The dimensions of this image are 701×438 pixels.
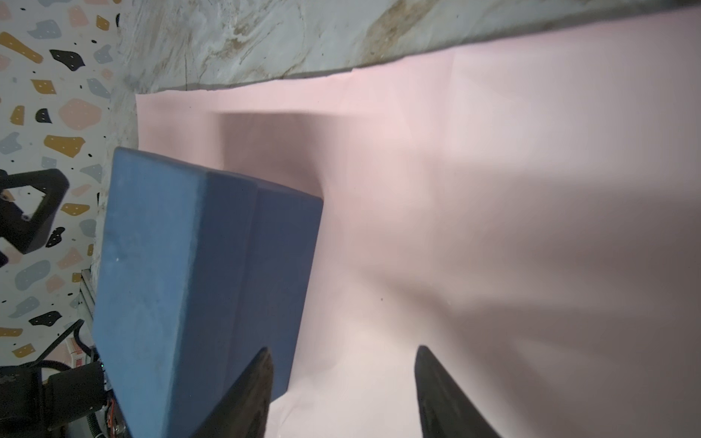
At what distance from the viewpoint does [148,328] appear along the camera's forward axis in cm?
11.7

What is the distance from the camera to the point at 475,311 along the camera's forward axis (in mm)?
108

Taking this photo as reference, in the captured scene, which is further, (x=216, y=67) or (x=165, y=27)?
(x=165, y=27)

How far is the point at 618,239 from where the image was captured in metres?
0.086

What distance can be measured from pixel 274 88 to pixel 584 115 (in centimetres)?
18.2

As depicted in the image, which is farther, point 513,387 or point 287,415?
point 287,415

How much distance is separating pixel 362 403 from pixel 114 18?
77.5 centimetres

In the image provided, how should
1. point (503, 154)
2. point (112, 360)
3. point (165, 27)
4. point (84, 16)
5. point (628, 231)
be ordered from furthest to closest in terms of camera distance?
point (84, 16) → point (165, 27) → point (112, 360) → point (503, 154) → point (628, 231)

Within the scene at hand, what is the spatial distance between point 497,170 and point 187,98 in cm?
31.6

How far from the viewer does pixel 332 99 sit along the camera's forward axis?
157 millimetres

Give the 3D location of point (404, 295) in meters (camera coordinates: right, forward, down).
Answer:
(0.026, 0.125, 0.036)

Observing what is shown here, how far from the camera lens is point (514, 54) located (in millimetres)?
104

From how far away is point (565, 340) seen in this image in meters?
0.092

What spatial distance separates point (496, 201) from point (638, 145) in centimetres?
4.3

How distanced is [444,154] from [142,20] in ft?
1.708

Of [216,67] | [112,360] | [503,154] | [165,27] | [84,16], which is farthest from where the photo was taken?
[84,16]

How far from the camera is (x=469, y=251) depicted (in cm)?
11.0

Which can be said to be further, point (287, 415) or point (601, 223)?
point (287, 415)

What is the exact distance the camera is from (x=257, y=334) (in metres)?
0.133

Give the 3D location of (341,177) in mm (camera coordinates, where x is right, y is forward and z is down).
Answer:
(-6, 150, -23)

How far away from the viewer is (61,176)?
0.690ft

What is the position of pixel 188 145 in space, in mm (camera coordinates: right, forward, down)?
(-178, 269, -76)

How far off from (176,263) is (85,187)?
2.132 feet
